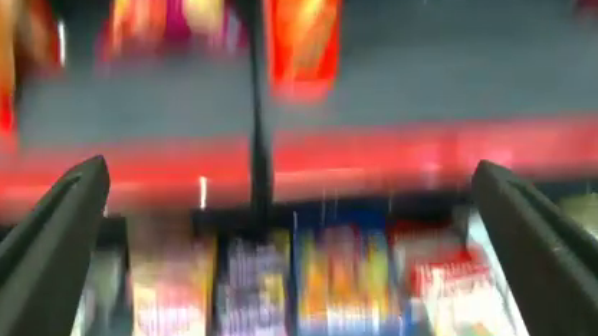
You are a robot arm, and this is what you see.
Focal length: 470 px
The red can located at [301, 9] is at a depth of 39.7cm.
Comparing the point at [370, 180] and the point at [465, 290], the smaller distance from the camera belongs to the point at [370, 180].
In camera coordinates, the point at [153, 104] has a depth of 42.4cm.
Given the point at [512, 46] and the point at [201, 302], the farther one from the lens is the point at [201, 302].
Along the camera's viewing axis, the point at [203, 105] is 42.1cm out.
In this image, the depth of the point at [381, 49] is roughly 51.0cm.
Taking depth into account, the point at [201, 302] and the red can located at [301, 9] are 46.5cm apart.
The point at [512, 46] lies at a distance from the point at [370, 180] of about 24.2cm.
